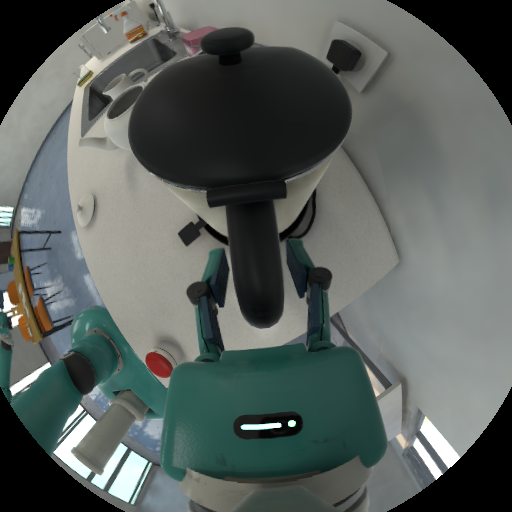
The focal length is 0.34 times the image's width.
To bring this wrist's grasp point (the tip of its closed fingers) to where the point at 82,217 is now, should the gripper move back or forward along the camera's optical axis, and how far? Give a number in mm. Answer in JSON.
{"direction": "forward", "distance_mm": 120}

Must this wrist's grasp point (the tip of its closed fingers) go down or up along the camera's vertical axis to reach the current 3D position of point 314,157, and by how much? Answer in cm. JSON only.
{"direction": "up", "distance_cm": 4.4}

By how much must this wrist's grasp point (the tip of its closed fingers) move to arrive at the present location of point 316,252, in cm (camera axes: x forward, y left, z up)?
(13.9, -9.9, 1.3)

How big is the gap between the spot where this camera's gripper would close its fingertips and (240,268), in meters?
0.07

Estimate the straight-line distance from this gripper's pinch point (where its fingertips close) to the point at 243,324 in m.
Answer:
0.19

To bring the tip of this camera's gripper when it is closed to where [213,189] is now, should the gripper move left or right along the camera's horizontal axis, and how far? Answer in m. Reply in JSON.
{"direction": "left", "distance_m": 0.016}

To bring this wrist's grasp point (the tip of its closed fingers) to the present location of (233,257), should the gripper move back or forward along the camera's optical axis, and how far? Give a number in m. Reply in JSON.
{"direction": "back", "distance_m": 0.062}

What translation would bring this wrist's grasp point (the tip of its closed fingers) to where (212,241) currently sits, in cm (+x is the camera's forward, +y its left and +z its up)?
(14.0, 7.2, 3.0)

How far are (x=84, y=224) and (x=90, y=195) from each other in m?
0.07

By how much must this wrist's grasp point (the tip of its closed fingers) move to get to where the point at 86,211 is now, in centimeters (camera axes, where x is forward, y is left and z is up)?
(11.9, 39.6, 11.0)

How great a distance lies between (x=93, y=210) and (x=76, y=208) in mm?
50

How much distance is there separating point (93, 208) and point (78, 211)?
4.5 cm

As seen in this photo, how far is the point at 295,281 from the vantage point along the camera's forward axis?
121mm

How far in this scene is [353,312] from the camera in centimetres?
77.3

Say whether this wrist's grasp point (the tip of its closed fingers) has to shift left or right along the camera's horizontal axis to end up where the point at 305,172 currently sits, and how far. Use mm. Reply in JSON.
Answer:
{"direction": "right", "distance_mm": 18}

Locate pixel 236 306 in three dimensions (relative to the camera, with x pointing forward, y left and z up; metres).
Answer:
(0.285, 0.033, -0.086)

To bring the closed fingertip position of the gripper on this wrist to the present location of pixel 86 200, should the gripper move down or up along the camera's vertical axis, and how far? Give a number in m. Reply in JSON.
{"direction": "up", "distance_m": 0.138}

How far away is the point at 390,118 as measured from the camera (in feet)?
0.41

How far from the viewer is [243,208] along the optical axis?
0.07m

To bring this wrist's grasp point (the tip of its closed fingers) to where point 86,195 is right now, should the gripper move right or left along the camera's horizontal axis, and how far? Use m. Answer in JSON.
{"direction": "left", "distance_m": 0.411}
